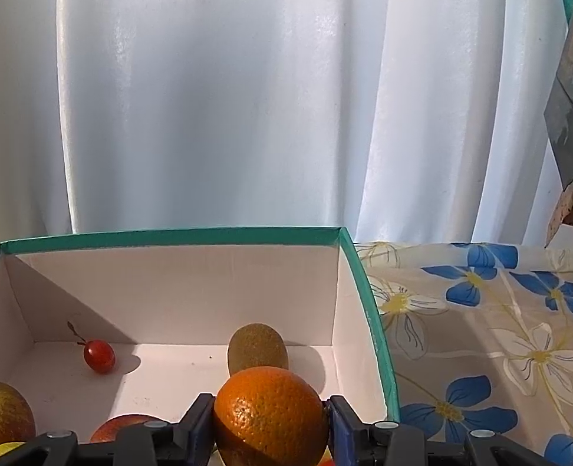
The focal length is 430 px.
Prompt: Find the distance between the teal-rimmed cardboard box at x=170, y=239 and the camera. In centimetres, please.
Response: 31.4 cm

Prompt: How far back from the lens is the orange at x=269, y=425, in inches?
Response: 4.3 in

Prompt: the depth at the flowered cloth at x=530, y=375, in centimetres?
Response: 31.6 cm

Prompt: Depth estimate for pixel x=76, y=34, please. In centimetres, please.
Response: 37.1 cm

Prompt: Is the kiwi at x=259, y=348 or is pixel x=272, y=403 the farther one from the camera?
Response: the kiwi at x=259, y=348

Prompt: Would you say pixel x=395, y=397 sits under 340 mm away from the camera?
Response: yep

